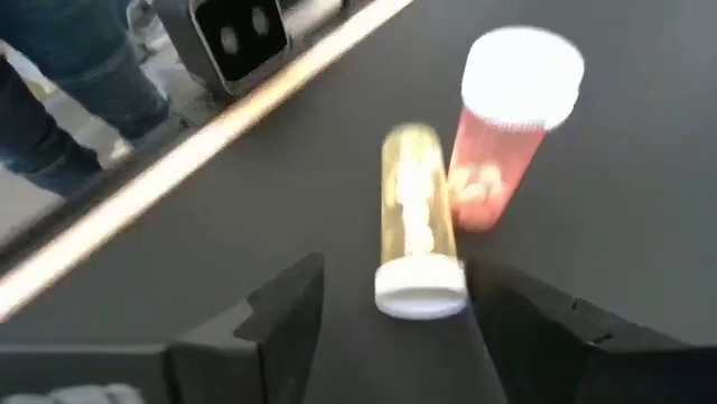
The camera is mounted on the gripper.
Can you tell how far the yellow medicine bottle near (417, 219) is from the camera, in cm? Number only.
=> 11.1
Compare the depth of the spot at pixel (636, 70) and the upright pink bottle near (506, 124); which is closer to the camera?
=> upright pink bottle near (506, 124)
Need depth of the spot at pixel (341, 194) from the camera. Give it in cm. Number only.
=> 14.7
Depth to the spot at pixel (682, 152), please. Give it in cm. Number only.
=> 14.8
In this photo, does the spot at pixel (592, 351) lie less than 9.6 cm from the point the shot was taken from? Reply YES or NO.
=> YES
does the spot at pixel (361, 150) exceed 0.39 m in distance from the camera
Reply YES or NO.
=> NO
